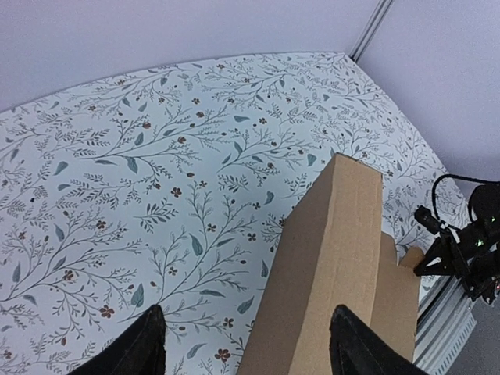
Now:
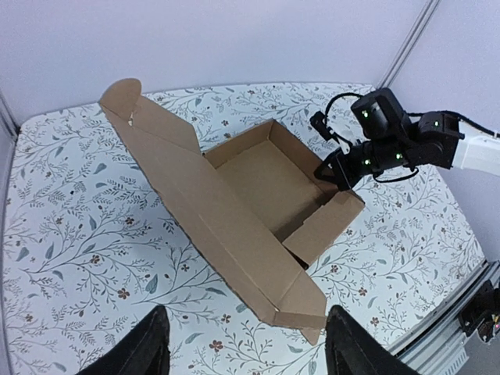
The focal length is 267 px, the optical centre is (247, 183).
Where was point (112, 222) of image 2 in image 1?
[81, 228]
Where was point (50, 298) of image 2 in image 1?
[26, 328]
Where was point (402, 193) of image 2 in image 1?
[392, 161]
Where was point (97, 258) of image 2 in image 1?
[70, 273]
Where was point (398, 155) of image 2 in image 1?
moved
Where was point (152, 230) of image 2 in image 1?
[129, 232]
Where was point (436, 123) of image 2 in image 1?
moved
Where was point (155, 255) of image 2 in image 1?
[135, 260]
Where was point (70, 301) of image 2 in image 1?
[49, 329]
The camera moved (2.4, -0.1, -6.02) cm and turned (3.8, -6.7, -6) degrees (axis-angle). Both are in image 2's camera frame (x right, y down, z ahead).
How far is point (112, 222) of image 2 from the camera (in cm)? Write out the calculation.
Match in image 1: (81, 228)
Lens distortion: too large to triangulate
Depth ≈ 42.0 cm
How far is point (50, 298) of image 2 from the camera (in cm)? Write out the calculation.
Match in image 1: (26, 328)
Lens distortion: too large to triangulate
Depth ≈ 32.2 cm
